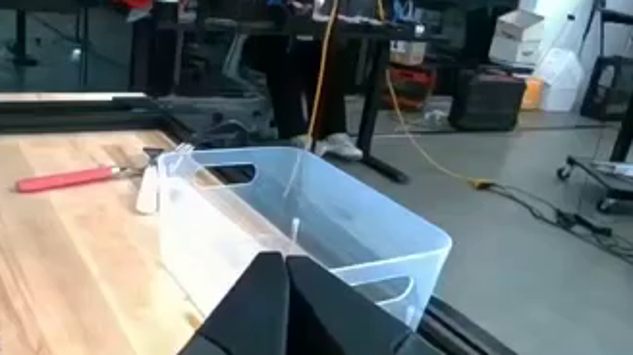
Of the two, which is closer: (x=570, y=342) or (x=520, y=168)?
(x=570, y=342)

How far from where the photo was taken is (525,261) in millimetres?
2831

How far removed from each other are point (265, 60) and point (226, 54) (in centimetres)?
46.5

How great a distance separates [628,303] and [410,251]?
8.124ft

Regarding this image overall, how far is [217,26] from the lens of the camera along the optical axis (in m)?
2.494

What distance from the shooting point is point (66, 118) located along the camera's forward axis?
0.739 metres

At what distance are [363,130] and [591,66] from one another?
122.27 inches

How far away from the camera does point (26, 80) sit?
3.431 meters

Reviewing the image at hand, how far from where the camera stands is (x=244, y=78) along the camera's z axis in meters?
3.790

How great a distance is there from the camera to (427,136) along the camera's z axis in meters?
4.543

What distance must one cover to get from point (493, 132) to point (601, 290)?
92.74 inches

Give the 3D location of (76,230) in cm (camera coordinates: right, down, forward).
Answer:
(-20.3, 4.5, 50.6)

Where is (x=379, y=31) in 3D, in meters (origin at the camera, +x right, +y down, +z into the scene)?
(0.289, -0.708, 3.092)

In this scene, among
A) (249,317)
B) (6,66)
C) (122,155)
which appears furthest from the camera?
(6,66)

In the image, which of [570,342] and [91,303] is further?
[570,342]

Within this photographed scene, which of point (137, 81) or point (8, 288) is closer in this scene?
point (8, 288)

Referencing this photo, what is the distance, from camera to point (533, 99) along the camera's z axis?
575.5 cm

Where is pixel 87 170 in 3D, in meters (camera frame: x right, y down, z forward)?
(-0.236, -0.007, 0.619)

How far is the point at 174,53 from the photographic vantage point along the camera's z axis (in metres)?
3.534

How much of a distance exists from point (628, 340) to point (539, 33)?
3829 mm

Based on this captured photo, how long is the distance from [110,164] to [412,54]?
4566 mm

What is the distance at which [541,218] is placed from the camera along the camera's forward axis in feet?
10.997

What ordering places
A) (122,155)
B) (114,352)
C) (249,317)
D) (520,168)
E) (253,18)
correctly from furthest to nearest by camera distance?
(520,168)
(253,18)
(122,155)
(114,352)
(249,317)
